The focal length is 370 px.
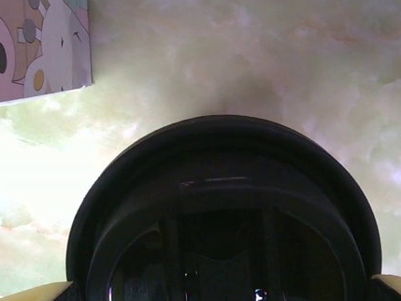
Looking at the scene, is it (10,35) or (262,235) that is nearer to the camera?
(262,235)

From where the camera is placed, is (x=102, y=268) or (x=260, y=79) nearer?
(x=102, y=268)

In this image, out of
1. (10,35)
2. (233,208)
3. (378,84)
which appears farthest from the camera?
(378,84)

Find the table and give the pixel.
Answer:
(289, 50)

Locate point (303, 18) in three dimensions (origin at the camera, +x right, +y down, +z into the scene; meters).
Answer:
(0.054, -0.070, 0.190)

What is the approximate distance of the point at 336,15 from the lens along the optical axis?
0.621ft

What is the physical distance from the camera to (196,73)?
19.8cm

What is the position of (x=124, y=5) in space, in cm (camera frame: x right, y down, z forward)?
(-4.0, -7.5, 19.1)

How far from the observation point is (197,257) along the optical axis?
0.303ft

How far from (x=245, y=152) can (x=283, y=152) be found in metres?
0.011

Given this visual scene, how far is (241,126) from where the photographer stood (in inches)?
3.92

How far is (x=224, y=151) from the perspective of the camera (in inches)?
3.90

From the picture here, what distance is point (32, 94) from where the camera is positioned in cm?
13.2

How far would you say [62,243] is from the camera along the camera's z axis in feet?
0.725

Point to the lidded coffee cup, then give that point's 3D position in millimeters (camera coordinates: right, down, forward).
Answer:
(223, 266), at (6, 29, 92)

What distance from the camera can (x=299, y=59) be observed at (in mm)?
195

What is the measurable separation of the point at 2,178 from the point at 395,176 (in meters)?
0.229

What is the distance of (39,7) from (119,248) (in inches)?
3.69

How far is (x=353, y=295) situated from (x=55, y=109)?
173 mm
